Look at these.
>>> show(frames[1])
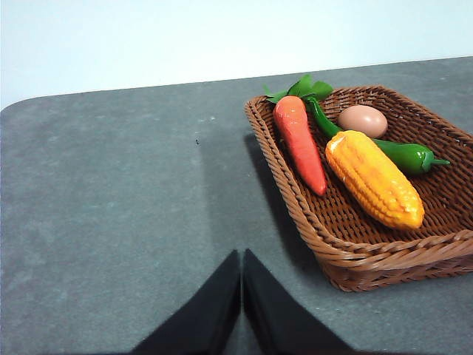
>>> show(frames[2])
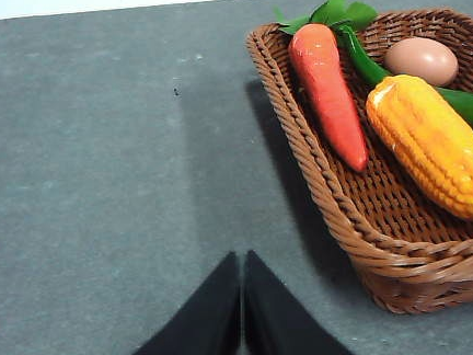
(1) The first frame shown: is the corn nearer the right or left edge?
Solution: right
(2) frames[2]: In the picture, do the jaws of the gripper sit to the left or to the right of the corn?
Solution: left
